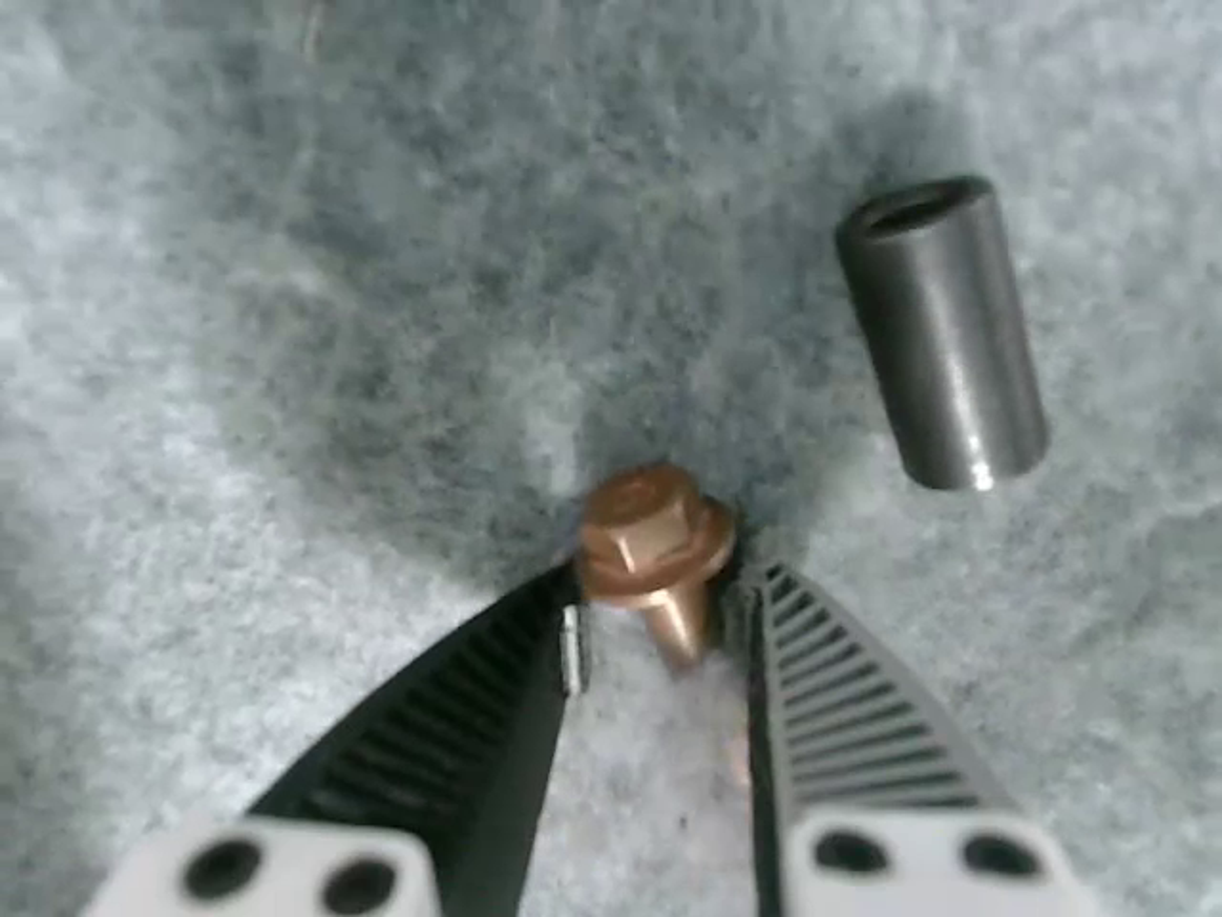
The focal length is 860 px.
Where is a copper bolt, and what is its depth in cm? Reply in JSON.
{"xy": [653, 539], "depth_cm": 10.8}
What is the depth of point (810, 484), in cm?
11.5
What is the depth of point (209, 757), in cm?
11.7
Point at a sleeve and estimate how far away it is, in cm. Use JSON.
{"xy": [942, 333], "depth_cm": 10.4}
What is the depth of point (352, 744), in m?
0.091
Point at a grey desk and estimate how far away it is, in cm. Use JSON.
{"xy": [231, 381], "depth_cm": 10.0}
